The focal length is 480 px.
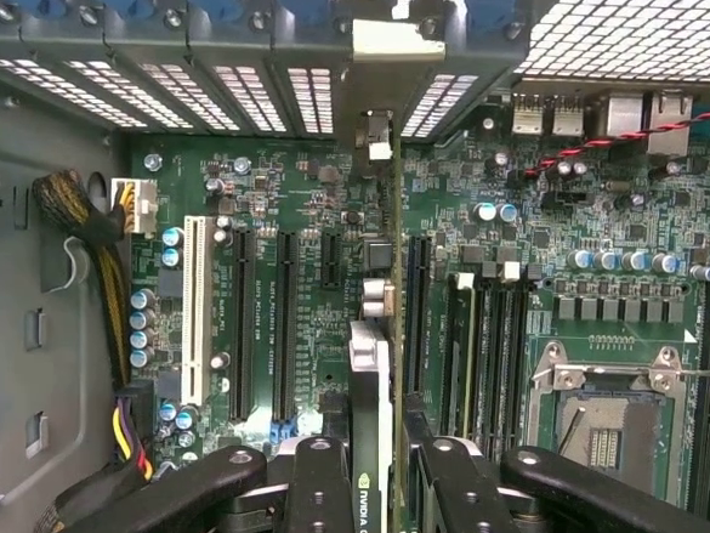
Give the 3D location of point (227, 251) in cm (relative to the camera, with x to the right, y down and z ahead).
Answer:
(-6.0, -0.7, 22.4)

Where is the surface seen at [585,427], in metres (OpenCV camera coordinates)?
(0.111, 0.078, 0.232)

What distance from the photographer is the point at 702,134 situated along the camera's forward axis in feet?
0.729

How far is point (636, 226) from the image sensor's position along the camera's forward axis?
0.747 feet

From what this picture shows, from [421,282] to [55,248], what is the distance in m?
0.151

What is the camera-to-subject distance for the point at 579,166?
0.705 ft

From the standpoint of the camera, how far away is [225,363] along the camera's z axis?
22.2 centimetres

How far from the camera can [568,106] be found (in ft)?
0.684

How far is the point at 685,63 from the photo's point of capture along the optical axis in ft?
0.562

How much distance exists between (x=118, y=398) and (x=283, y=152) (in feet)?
0.434

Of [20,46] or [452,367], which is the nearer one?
[20,46]

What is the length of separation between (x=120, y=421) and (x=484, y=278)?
0.166m

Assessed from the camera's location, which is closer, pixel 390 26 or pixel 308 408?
pixel 390 26

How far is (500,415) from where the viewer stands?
9.13 inches

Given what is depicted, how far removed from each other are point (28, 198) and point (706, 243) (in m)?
0.289

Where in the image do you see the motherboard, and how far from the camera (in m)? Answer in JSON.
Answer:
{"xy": [528, 247], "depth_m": 0.228}

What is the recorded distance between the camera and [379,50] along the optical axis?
0.117 metres

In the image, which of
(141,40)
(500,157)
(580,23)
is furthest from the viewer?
(500,157)

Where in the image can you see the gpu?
(371, 390)
